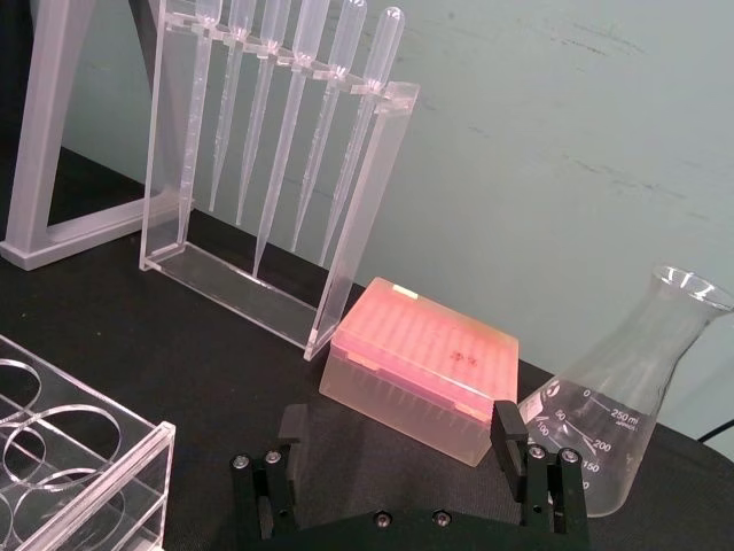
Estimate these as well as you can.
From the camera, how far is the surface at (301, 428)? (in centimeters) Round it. Close to 15 cm.
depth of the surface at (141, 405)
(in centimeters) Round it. I'd say 25 cm.
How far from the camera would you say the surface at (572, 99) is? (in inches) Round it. 22 in or so.
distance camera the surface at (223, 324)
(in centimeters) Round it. Its depth is about 32 cm.
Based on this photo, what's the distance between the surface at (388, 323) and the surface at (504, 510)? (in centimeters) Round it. 13 cm or so.
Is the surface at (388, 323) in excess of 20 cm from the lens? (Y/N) Y
